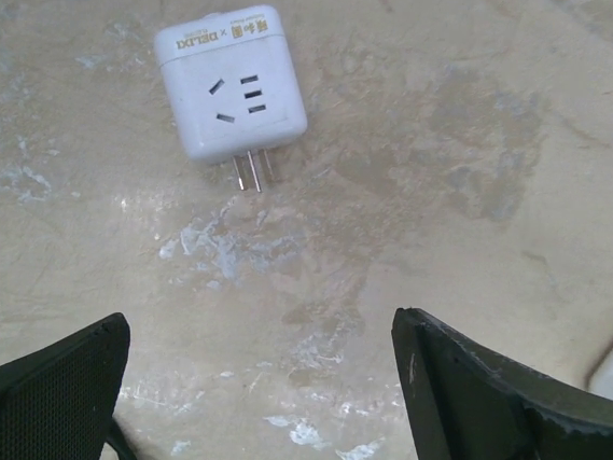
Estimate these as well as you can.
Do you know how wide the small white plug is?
approx. 5.4 centimeters

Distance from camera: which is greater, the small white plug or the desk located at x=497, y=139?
the desk

